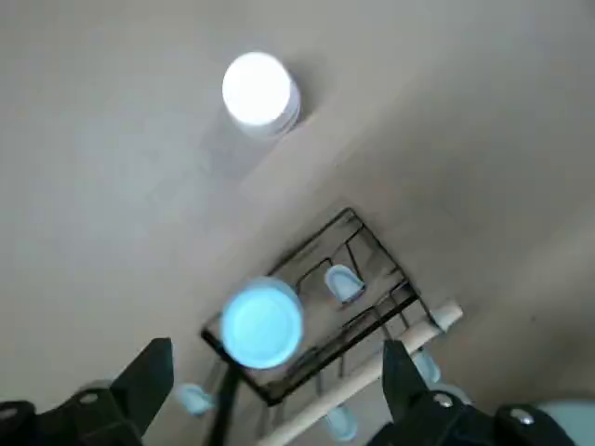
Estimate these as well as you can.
- forward gap from the jaw tips along the approach axis to the white cup @ x=260, y=90 (inches): 6
- gripper-frame vertical shift to the white cup @ x=260, y=90 (inches): 6 up
- the white cup @ x=260, y=90 left-right offset from the jaws (inches): 1 left
- lateral correction for the blue cup @ x=264, y=323: left
